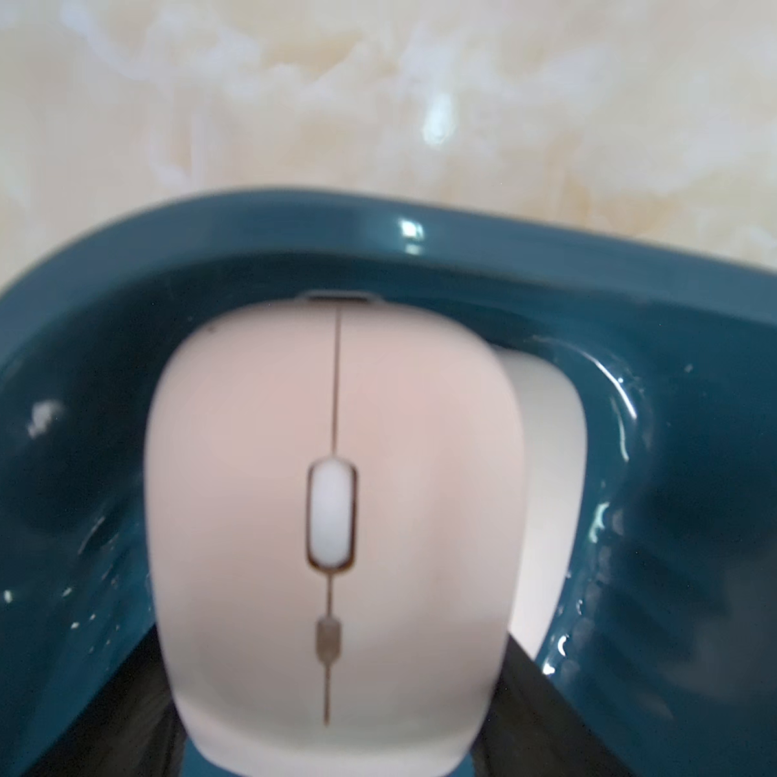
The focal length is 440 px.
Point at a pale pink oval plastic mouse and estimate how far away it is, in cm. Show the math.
Pixel: (333, 649)
Edges: (148, 539), (522, 539)
Size in the image = 522 - 148 = 374 px
Actual size ~ 5.3 cm
Depth = focal length * actual size / size in the image = 440 * 5.3 / 374 = 6.2 cm
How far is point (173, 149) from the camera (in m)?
0.101
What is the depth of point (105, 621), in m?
0.104
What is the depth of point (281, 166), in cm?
10.3
